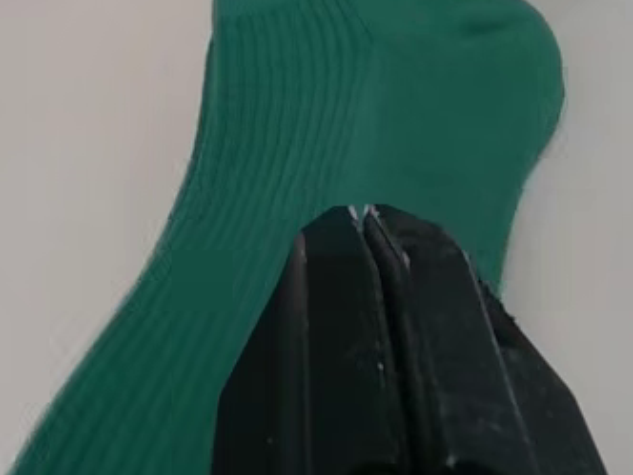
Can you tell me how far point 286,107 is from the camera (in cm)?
17.4

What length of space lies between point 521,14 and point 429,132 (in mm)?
52

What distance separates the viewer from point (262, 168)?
0.164m

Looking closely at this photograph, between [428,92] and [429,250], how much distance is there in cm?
10.2

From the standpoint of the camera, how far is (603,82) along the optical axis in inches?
7.72

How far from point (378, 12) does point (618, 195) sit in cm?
7.1

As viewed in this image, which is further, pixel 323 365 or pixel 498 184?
pixel 498 184

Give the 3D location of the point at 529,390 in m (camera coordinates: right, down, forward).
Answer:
(0.018, 0.013, 0.066)

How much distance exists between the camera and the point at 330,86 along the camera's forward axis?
175mm

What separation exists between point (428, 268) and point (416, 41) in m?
0.118

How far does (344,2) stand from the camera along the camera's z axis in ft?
0.609

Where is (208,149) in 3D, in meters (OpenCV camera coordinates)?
(-0.025, -0.020, 0.173)

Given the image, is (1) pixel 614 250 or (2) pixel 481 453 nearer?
(2) pixel 481 453

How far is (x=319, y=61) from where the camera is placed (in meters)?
0.180

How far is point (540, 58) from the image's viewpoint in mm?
183

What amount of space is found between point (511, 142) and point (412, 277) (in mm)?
106

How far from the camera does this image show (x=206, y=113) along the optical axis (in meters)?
0.182

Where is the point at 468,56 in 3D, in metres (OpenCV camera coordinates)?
(0.036, -0.043, 0.179)

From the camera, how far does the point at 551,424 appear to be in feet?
0.210

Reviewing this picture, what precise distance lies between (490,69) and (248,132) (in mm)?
59

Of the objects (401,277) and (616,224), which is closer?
(401,277)
